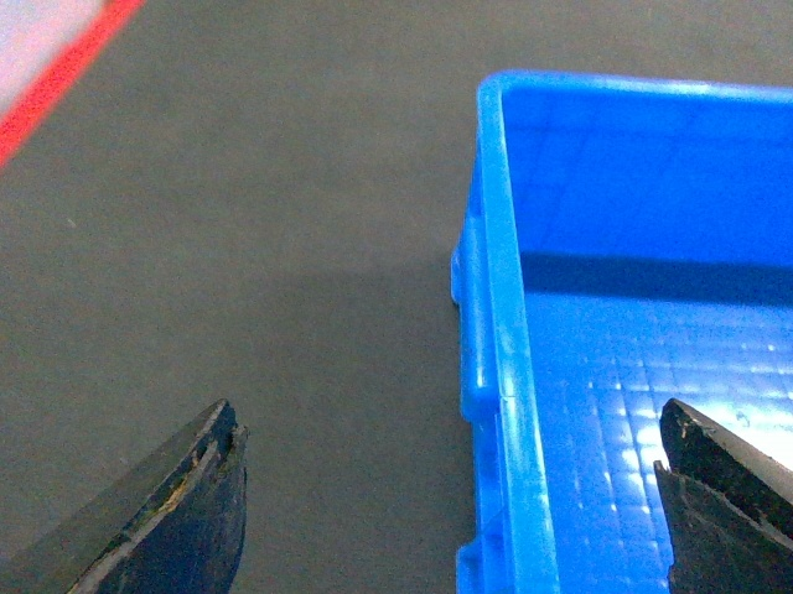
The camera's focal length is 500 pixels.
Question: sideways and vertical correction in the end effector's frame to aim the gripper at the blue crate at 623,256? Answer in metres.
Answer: Right 0.179 m, then down 0.112 m.

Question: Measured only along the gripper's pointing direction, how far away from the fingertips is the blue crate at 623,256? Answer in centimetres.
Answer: Approximately 32.0 cm.

